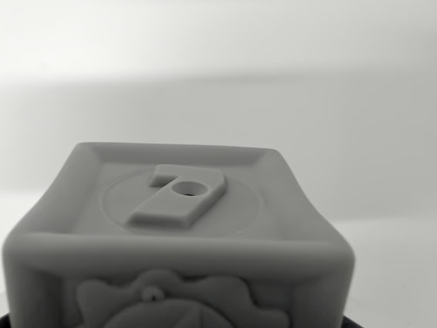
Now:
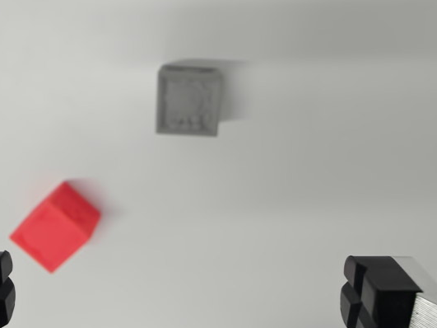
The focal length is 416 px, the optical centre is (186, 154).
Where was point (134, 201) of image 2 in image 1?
out of view
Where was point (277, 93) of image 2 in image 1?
[396, 172]
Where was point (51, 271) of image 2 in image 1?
out of view
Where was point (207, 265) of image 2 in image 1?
out of view
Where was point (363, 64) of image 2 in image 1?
out of view
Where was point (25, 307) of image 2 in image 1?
out of view
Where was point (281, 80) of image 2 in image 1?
[406, 141]
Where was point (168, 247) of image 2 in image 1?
out of view
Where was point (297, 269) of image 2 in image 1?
out of view
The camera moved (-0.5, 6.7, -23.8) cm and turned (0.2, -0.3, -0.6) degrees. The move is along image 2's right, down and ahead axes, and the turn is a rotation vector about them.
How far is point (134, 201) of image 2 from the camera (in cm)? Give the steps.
Match in image 1: out of view, so can't triangulate
Estimated depth ≈ 43.4 cm
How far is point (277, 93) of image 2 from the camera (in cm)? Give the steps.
Match in image 1: (396, 172)
Lens distortion: small
Without the rotation = (396, 172) rotated by (-0.2, 0.3, 0.6) degrees = (399, 176)
Shift in x = 399 - 277 = 122 px
Pixels from centre = 399 - 186 = 213 px
Depth = (focal length × move right - pixels from centre × move ahead) / shift = (416 × (-0.5) - 213 × (-23.8)) / 122 = (-208 - (-5069.4)) / 122 = 4861.4 / 122 = 39.8 cm
